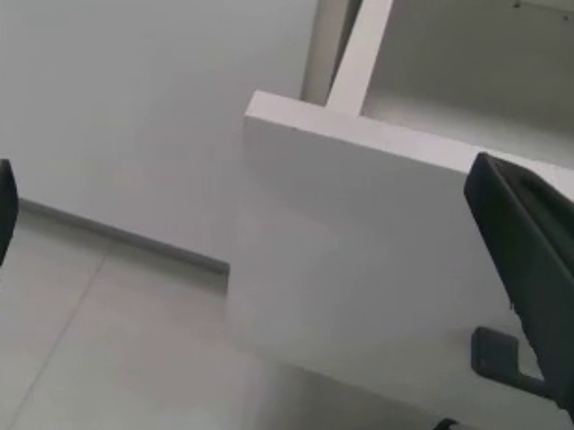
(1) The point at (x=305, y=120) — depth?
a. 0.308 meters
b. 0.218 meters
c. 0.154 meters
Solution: b. 0.218 meters
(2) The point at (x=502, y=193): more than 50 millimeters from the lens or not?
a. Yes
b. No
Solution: a. Yes
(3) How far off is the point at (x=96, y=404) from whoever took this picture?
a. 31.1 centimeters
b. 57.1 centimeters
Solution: b. 57.1 centimeters
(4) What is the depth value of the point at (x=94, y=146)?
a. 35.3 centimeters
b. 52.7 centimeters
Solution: b. 52.7 centimeters
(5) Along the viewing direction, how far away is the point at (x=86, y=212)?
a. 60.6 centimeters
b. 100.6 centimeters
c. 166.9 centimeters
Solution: a. 60.6 centimeters
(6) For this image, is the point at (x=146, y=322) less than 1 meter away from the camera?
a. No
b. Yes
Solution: b. Yes
